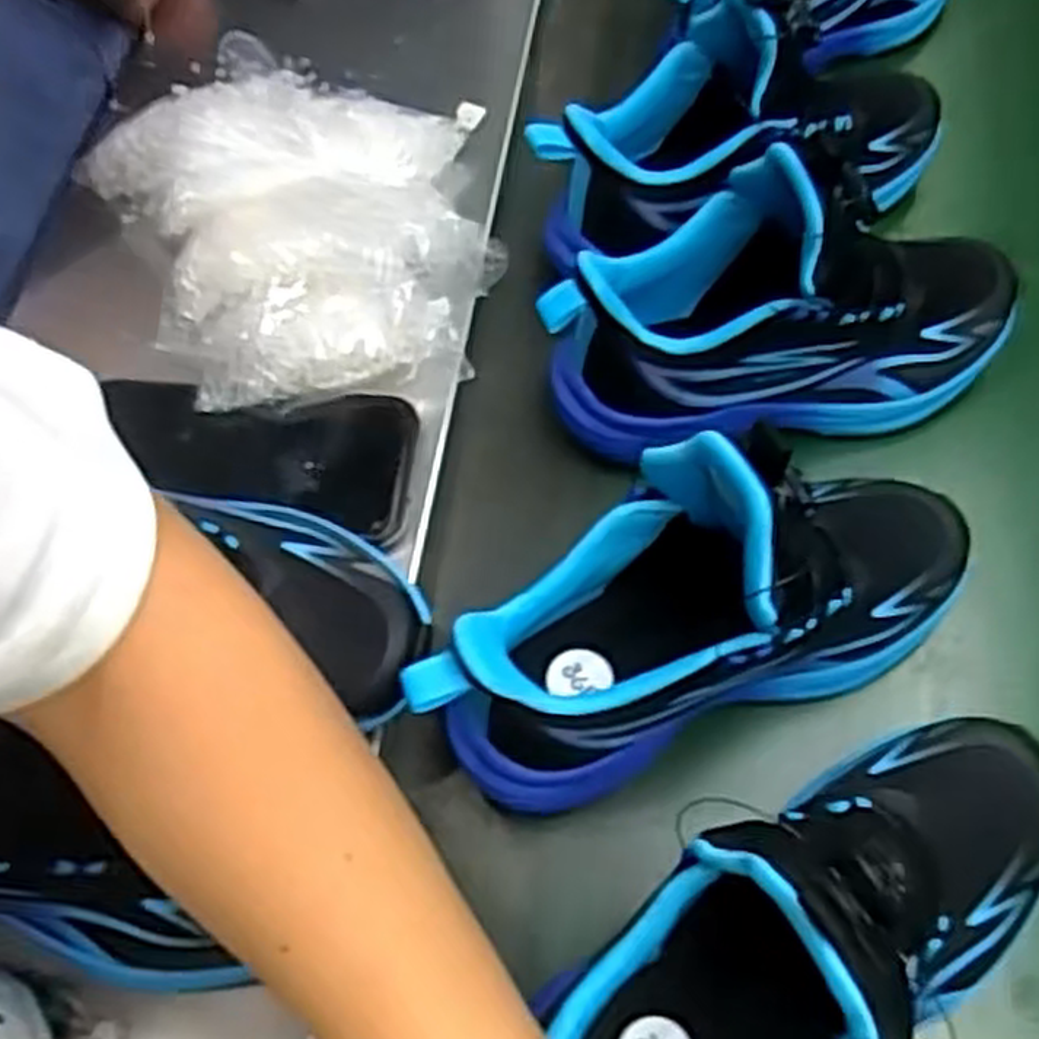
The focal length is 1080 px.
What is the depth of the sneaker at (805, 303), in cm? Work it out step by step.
Edge pixels: (540, 317), (1013, 265)
Physical span parallel to the image plane ≈ 22.3 cm
Span in the image = √((1013 − 540)² + (317 − 265)²) = 476 px
Depth = focal length × physical span ÷ span in the image = 1080 × 22.3 ÷ 476 = 50.6 cm
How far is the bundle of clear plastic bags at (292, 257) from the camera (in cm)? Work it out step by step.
Edge pixels: (79, 179), (468, 179)
Physical span parallel to the image plane ≈ 19.8 cm
Span in the image = 468 − 79 = 389 px
Depth = focal length × physical span ÷ span in the image = 1080 × 19.8 ÷ 389 = 55.0 cm
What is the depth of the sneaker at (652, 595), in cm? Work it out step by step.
Edge pixels: (419, 713), (942, 495)
Physical span parallel to the image plane ≈ 22.3 cm
Span in the image = √((942 − 419)² + (713 − 495)²) = 567 px
Depth = focal length × physical span ÷ span in the image = 1080 × 22.3 ÷ 567 = 42.5 cm
